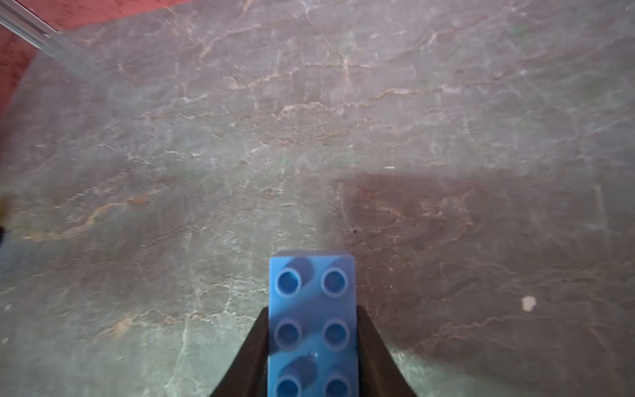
Distance of point (176, 299) from camera < 100 millimeters? Return a boolean.
=> False
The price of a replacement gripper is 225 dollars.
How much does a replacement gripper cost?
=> 225 dollars
Measured from the camera, is point (107, 175) farther than the blue brick at (311, 275)? Return a boolean.
=> True
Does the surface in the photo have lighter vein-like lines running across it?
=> Yes, pale and brownish veins run across it.
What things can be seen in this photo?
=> A blue studded toy brick, dark gripper fingers and a grey veined surface with some red at its edge.
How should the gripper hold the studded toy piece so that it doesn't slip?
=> Firmly, by its opposite sides
What's the range from the camera to point (155, 147)?
=> 226 millimeters
